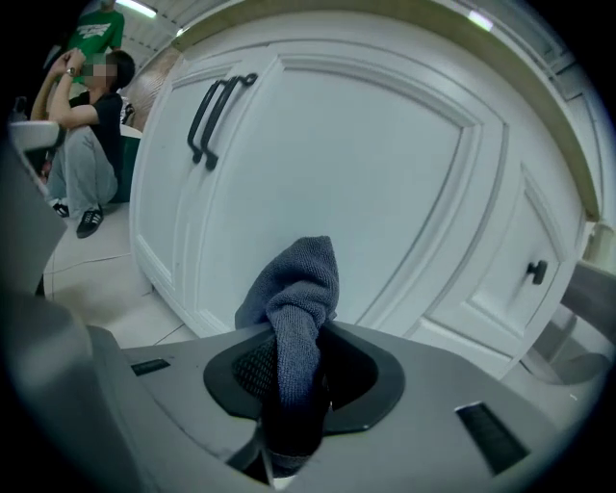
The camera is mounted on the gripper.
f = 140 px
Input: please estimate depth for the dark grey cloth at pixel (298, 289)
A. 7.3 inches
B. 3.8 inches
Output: B
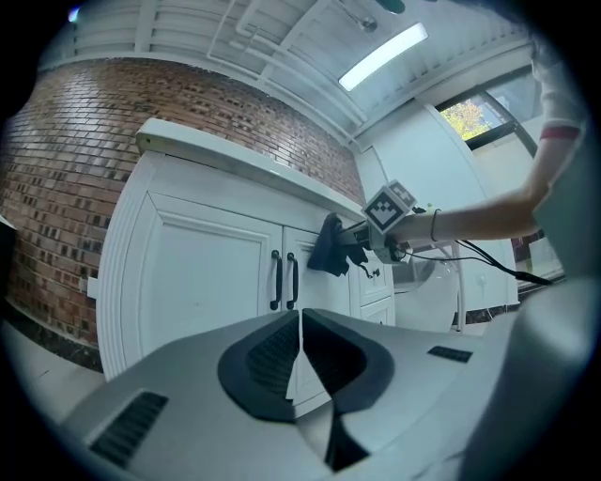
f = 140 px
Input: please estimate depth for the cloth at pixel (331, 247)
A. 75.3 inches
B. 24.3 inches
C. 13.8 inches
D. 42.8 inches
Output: C
